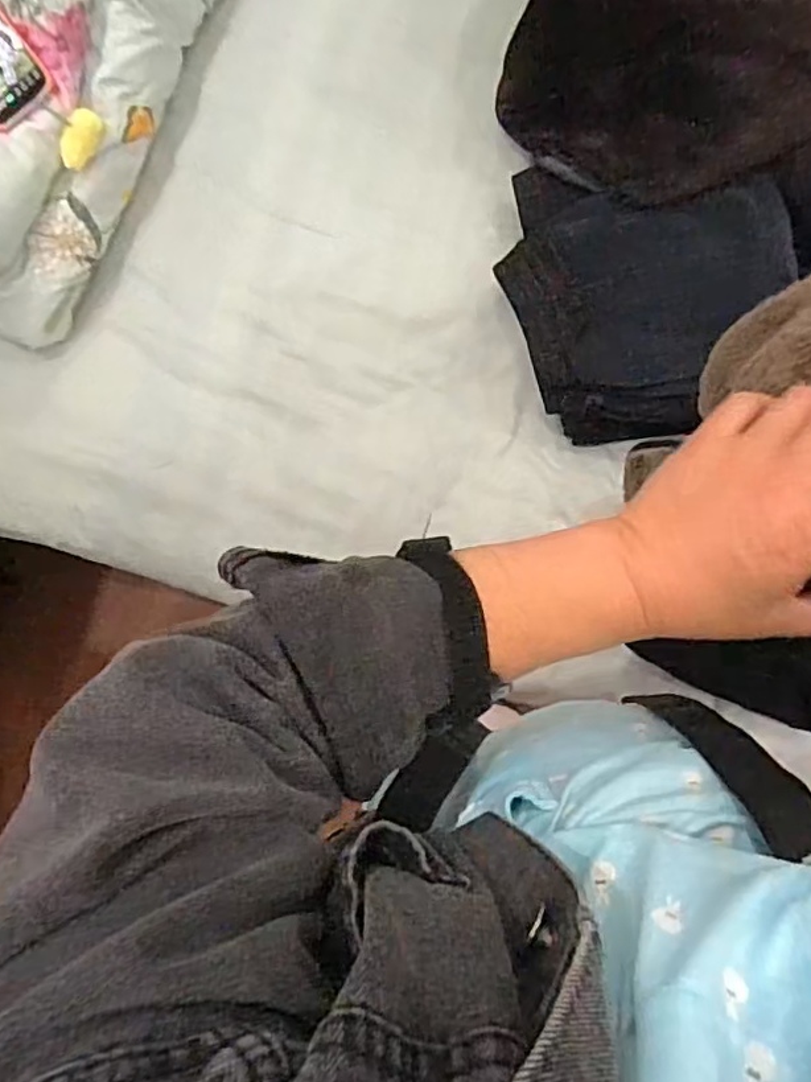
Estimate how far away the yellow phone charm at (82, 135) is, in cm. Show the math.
Opposite edges: (80, 107), (79, 171)
Actual size ≈ 6.4 cm
Size in pixels = √((80 − 79)² + (171 − 107)²) = 64 px
Focal length ≈ 740 px
Distance from the camera = focal length × actual size / size in pixels = 740 × 6.4 / 64 = 74.0 cm
